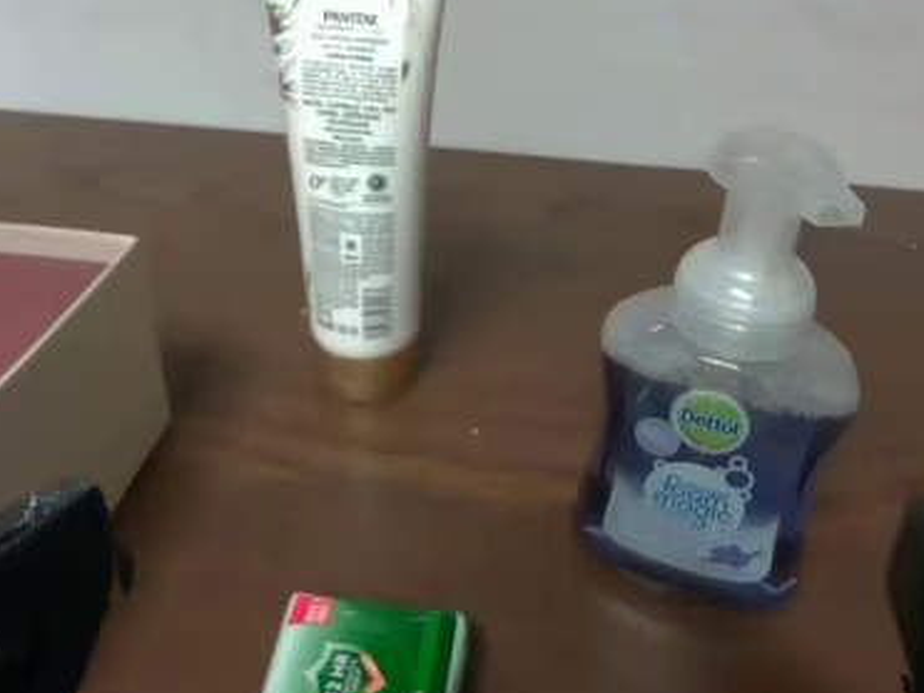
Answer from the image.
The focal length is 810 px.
With the bottle as the goal, is the required motion of the green soap pack to the left or to the right in the image? Answer in JSON. -> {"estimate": "right"}
i'm wondering: would 0.075 m forward leave the fingertips short of the bottle? Answer in JSON. -> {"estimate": true}
The direction from the bottle to the green soap pack in the image: down or up? Answer in JSON. -> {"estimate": "down"}
